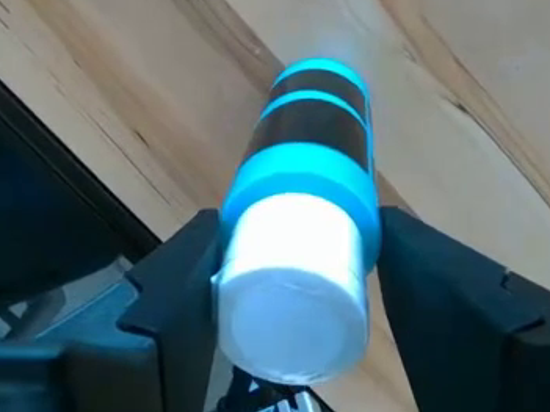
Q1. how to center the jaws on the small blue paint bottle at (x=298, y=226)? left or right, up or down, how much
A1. Just 0.003 meters left and 0.011 meters up.

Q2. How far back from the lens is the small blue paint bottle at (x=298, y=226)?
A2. Somewhere near 0.088 meters.

